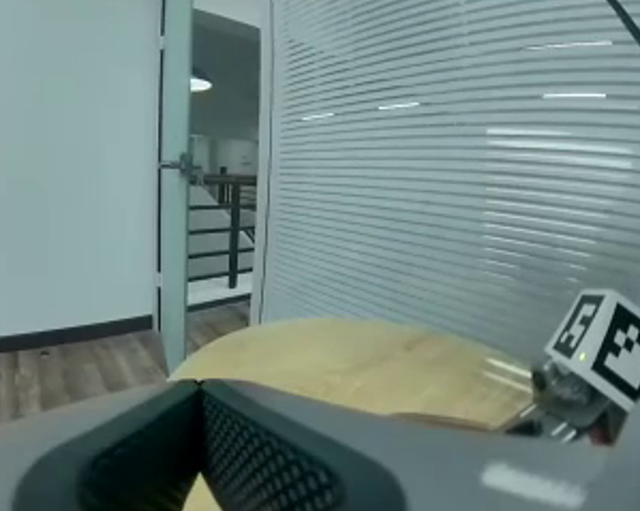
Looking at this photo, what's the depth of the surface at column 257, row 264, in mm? roughly 1092 mm
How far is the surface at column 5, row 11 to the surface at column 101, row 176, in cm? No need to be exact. roughly 100 cm
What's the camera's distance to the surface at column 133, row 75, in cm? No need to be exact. roughly 133 cm
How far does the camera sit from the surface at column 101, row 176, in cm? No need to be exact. roughly 134 cm
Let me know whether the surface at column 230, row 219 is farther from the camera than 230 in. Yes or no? no
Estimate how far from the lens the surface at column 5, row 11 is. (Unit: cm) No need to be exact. roughly 73 cm
